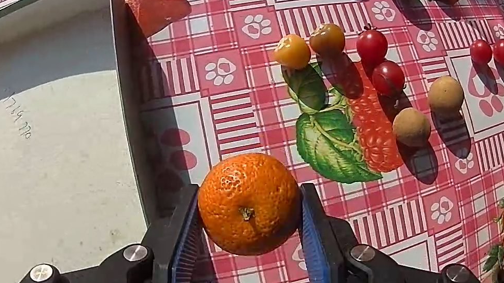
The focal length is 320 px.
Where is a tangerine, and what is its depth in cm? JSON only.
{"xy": [247, 196], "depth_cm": 10.0}
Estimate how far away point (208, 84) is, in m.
0.20
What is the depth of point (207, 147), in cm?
19.1
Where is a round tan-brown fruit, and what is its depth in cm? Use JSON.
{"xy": [447, 96], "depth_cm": 18.2}
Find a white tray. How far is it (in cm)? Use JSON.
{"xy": [26, 171], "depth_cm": 17.6}
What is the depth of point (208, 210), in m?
0.10
